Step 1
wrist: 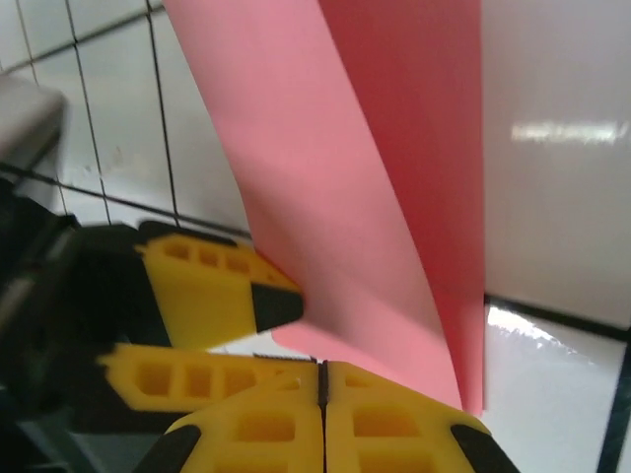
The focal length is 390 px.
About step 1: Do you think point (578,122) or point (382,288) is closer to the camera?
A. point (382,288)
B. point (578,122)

B

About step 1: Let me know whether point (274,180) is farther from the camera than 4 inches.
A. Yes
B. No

A

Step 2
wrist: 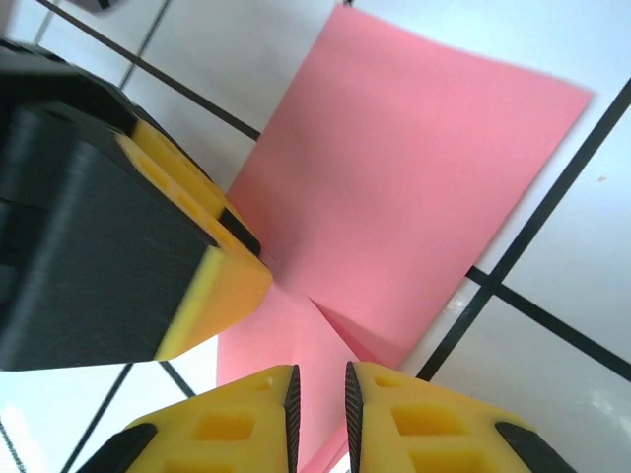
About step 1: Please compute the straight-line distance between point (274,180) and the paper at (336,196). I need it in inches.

1.0 inches.

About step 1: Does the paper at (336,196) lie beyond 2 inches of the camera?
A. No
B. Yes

B

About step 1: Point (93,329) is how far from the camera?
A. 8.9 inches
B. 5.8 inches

B

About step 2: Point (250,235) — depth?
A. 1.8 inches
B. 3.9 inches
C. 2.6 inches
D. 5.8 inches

D

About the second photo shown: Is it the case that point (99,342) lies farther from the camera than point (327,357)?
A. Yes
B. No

B

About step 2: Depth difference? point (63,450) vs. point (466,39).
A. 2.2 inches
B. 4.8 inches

A

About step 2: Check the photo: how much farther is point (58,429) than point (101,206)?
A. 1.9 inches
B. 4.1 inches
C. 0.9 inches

B

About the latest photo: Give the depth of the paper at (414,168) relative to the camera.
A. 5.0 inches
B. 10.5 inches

A

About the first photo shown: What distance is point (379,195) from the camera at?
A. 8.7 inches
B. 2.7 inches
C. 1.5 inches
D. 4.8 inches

D

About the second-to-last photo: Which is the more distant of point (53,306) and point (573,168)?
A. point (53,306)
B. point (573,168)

A

